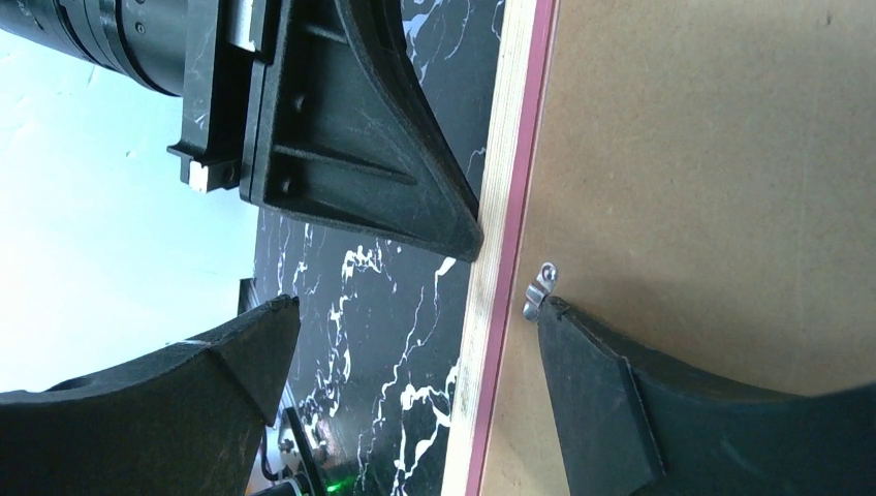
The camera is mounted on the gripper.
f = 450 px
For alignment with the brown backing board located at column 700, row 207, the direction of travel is right.
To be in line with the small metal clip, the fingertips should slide 42mm right.
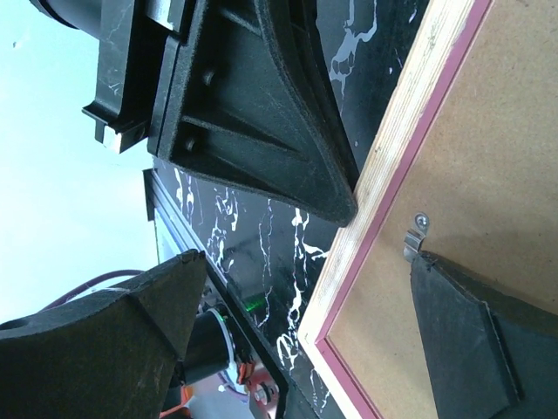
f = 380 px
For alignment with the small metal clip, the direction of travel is right.
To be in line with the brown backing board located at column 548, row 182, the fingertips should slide 72mm right.
